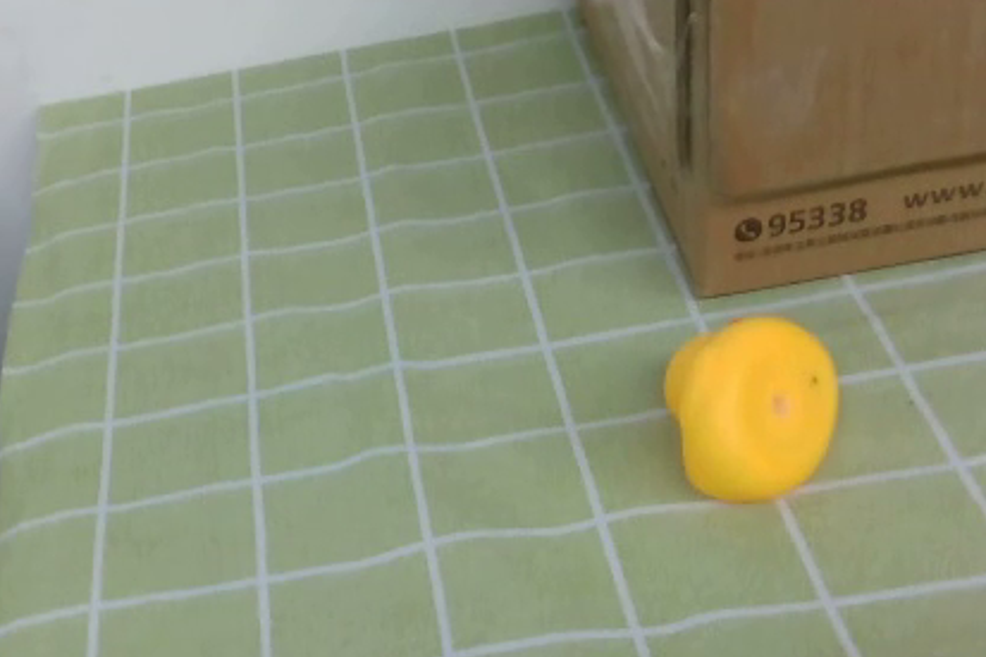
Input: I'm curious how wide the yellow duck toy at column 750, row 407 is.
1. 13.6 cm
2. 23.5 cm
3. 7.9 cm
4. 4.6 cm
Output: 4
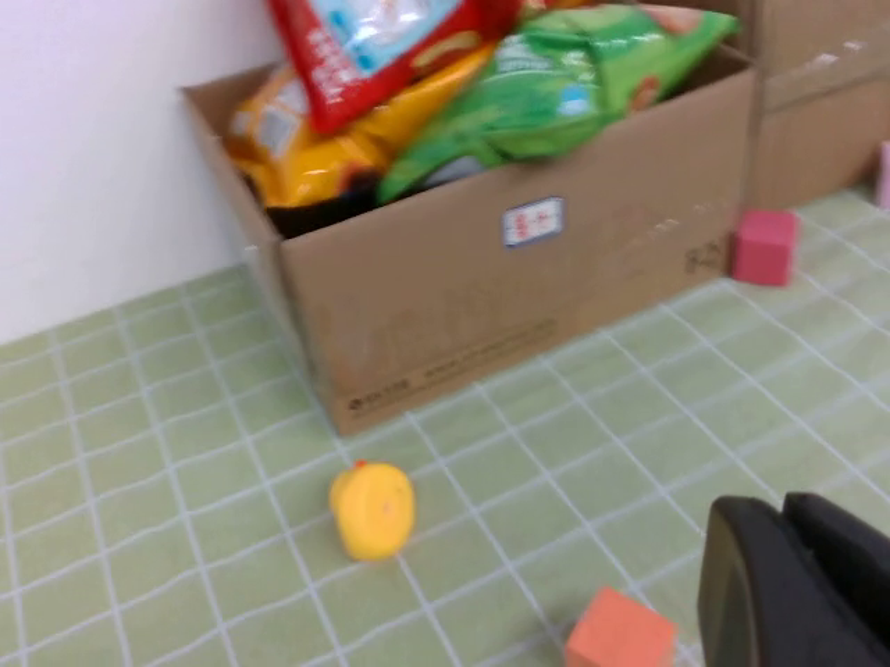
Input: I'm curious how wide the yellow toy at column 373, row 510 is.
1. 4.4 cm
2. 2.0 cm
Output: 1
